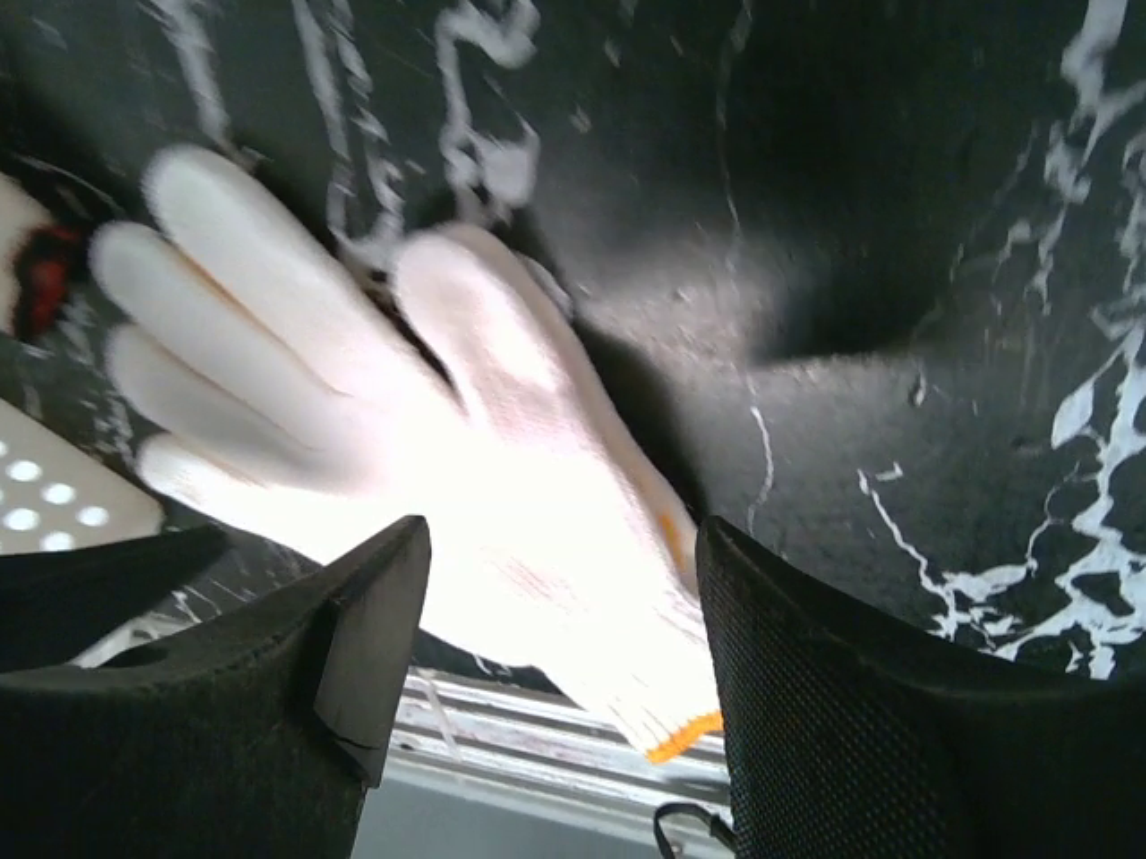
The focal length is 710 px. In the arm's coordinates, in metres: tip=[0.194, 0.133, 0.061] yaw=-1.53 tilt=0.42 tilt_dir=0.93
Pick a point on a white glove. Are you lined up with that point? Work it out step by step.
White glove: at (312, 428)
Where the gripper would land: (615, 431)
Error right in the picture ≈ -0.094 m
Error up in the picture ≈ -0.017 m
Picture right, in the arm's axes = (cos(yaw), sin(yaw)) = (cos(-1.53), sin(-1.53)) = (0.041, -0.999)
Picture up, in the arm's axes = (-sin(yaw), cos(yaw)) = (0.999, 0.041)
Move = error right × picture right + error up × picture up = -0.094 × (0.041, -0.999) + (-0.017) × (0.999, 0.041) = (-0.021, 0.093) m
New position = tip + move = (0.194, 0.133) + (-0.021, 0.093) = (0.173, 0.226) m
Distance to move = √((-0.021)² + 0.093²) = 0.095 m
Lined up (within 0.02 m)? 0.095 ≥ 0.02, so no
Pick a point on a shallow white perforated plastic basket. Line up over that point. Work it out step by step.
Shallow white perforated plastic basket: at (61, 501)
Where the gripper would land: (615, 431)
Error right in the picture ≈ -0.216 m
Error up in the picture ≈ -0.074 m
Picture right, in the arm's axes = (cos(yaw), sin(yaw)) = (cos(-1.53), sin(-1.53)) = (0.041, -0.999)
Picture up, in the arm's axes = (-sin(yaw), cos(yaw)) = (0.999, 0.041)
Move = error right × picture right + error up × picture up = -0.216 × (0.041, -0.999) + (-0.074) × (0.999, 0.041) = (-0.083, 0.213) m
New position = tip + move = (0.194, 0.133) + (-0.083, 0.213) = (0.111, 0.346) m
Distance to move = √((-0.083)² + 0.213²) = 0.229 m
Already lined up (within 0.02 m)? 0.229 ≥ 0.02, so no
